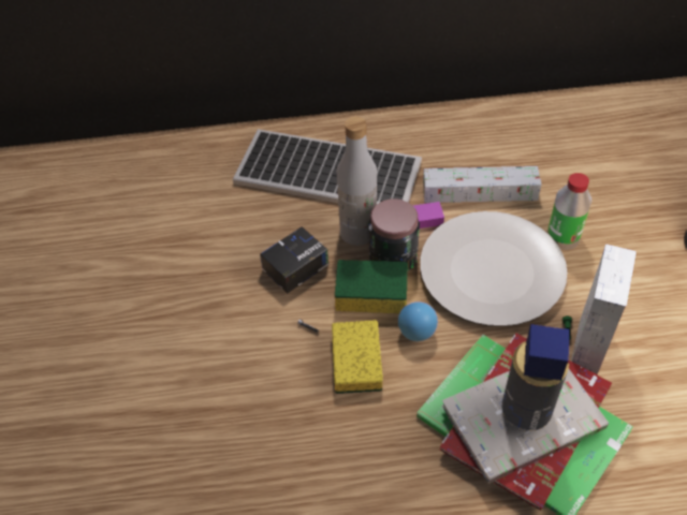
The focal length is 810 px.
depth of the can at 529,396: 3.2 feet
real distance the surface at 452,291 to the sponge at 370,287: 0.4 feet
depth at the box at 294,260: 4.1 feet
